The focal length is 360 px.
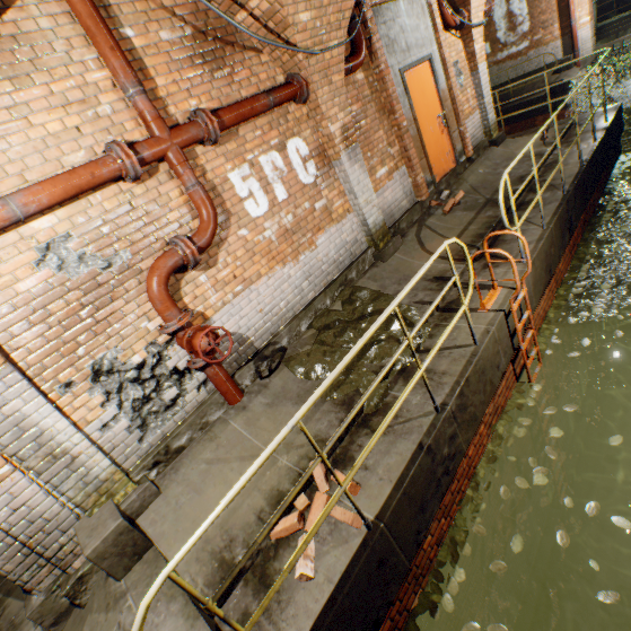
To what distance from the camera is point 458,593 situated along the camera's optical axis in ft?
13.1

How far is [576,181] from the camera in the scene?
6.21m

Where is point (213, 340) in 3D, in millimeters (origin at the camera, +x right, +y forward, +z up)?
(-1029, 3744, -248)

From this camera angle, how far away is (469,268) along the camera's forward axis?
12.6ft

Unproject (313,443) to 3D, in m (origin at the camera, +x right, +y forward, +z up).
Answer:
(-0.01, 2.45, -0.85)

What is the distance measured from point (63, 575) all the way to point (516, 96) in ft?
62.9

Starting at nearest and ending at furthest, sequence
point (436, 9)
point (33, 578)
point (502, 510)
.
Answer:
point (33, 578) < point (502, 510) < point (436, 9)

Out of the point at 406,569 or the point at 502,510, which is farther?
the point at 502,510

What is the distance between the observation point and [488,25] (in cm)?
1461

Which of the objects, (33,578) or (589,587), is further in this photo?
(589,587)

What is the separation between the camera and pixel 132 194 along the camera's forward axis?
3692 mm

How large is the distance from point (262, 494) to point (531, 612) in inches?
189

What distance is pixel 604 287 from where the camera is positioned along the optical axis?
551cm

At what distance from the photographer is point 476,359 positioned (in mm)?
3877

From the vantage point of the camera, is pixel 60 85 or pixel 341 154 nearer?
pixel 60 85

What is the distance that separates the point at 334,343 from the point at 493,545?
3.29 m

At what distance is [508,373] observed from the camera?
15.3ft

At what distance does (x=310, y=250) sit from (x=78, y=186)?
2.86 meters

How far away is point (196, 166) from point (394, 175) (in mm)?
3743

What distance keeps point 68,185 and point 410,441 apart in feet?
12.5

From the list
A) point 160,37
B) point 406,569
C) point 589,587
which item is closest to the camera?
point 406,569

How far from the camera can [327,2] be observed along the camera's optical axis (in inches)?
171

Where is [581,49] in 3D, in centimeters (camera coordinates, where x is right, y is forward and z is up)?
(1026, 1328, 1025)
